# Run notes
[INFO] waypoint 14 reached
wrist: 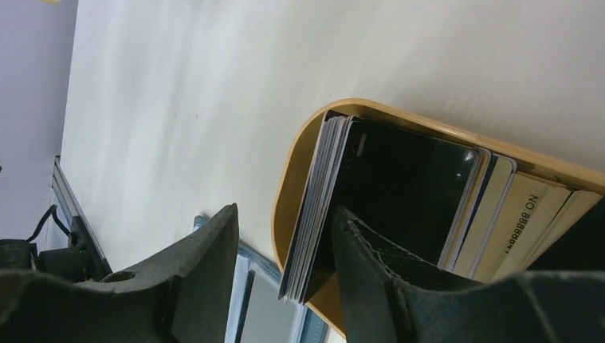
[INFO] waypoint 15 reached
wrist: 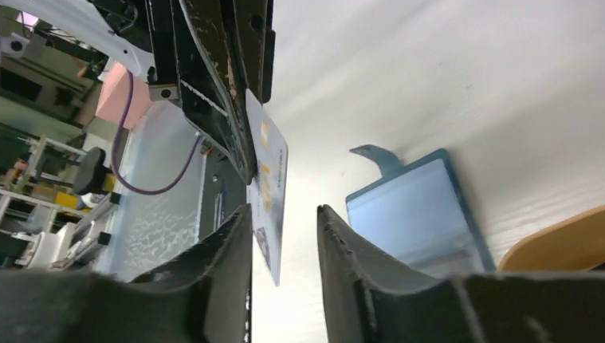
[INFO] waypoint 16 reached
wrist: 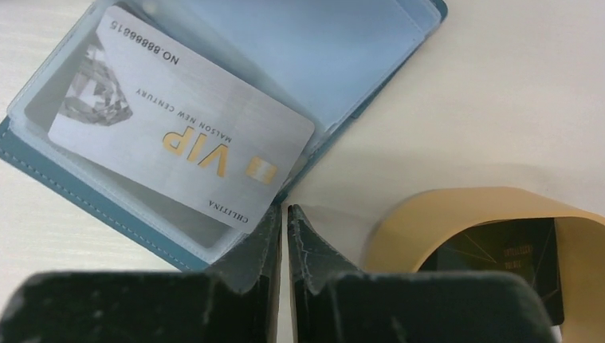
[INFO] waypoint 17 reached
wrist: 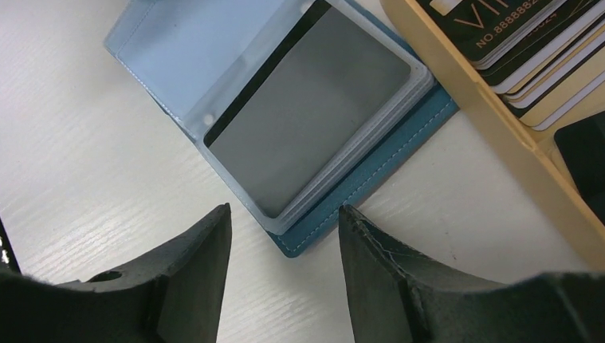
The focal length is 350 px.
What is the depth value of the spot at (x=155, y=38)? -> Around 172 millimetres.
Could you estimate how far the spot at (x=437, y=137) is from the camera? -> Around 148 millimetres.
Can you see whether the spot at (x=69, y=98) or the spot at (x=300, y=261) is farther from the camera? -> The spot at (x=69, y=98).
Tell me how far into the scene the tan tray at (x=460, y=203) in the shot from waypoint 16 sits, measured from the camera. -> Around 140 millimetres.
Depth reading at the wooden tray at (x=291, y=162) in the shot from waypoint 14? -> Around 179 millimetres.
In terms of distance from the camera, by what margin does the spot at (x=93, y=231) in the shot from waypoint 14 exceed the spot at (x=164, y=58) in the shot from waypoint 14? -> Around 173 millimetres.
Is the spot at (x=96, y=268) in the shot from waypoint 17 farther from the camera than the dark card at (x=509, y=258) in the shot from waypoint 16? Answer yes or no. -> Yes.
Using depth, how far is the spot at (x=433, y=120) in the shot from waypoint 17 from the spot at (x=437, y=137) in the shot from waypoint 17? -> Around 8 millimetres.
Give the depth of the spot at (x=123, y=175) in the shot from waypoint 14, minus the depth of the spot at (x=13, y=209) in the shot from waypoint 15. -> -2843 millimetres.
